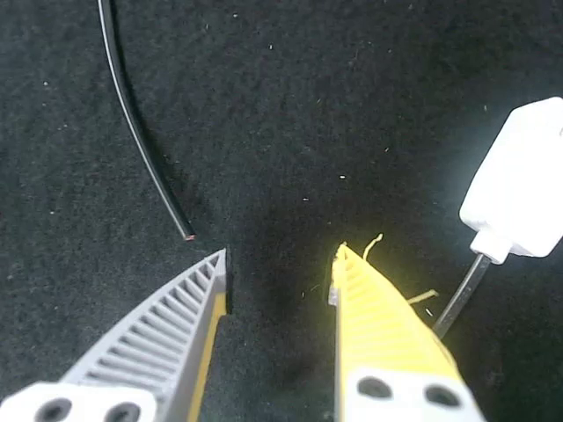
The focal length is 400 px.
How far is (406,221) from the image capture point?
0.15m

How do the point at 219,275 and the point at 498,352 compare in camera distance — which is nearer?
the point at 219,275

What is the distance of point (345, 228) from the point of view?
0.478ft

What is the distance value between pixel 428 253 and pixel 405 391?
0.08 m

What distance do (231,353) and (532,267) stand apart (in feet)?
0.37

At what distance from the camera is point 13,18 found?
151mm

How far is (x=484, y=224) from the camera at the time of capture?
0.13 metres

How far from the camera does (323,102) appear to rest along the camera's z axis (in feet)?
0.49

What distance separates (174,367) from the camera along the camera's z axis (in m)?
0.08

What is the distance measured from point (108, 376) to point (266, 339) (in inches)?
3.04

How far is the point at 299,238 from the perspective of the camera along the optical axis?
0.478 feet

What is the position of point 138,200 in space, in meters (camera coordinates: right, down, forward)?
(-0.049, -0.002, 0.146)

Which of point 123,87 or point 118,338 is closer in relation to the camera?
point 118,338

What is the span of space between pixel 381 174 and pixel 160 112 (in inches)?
3.33

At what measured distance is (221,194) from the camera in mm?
147

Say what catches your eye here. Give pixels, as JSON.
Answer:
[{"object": "thin black cable", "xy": [145, 149]}]

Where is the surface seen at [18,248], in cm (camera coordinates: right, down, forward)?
(-9.2, 1.5, 14.6)
